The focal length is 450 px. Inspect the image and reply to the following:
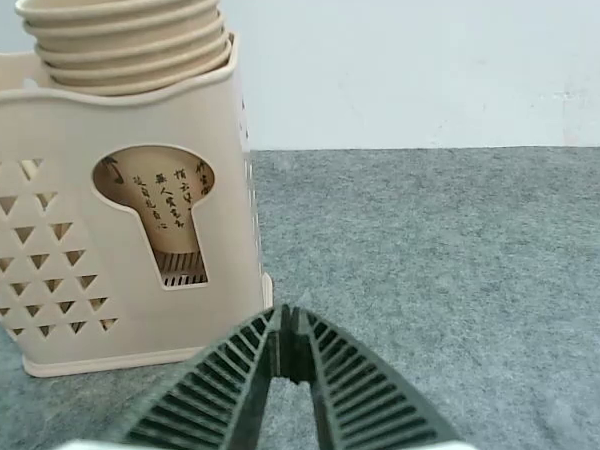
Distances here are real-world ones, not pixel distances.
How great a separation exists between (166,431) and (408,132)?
412 millimetres

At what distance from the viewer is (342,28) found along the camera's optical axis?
1.307 feet

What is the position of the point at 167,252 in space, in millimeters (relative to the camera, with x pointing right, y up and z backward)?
(-63, -13, -218)

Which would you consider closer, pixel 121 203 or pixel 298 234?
pixel 121 203

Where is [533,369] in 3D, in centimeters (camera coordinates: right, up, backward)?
(12.6, -7.8, -23.8)

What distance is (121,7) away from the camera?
5.80 inches

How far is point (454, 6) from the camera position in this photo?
1.246 feet

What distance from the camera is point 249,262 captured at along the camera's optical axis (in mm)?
228

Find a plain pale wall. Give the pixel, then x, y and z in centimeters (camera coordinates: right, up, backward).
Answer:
[436,61], at (12.4, 14.8, -40.8)

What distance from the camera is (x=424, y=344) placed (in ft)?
0.840

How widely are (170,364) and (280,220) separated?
0.485 ft

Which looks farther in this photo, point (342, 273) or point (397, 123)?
point (397, 123)

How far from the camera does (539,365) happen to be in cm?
24.0

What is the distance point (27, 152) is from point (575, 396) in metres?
0.273

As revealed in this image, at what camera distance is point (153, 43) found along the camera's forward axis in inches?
6.14

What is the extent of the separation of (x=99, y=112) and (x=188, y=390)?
0.384 ft

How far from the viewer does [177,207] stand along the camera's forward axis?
202 mm

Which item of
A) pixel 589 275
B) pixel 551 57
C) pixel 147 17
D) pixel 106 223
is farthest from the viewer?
pixel 551 57
